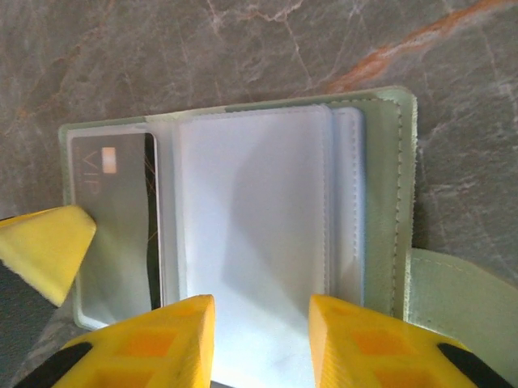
**Question:** How should the TCP move vertically in its camera image, up or down, to point straight at the sage-green folding card holder at (396, 203)? Reply in plain English.
**Answer:** Seen from the hand camera, aiming at the sage-green folding card holder at (396, 203) calls for a shift up.

**Question:** How far does the sage-green folding card holder at (396, 203) lie from the point of view of this shot? Reply in plain English.
**Answer:** The sage-green folding card holder at (396, 203) lies at roughly 84 millimeters from the camera.

**Question:** Side of the sage-green folding card holder at (396, 203) with respect to the end effector: left or right? Reply in plain English.
**Answer:** With respect to the fingers, the sage-green folding card holder at (396, 203) is located on the right.

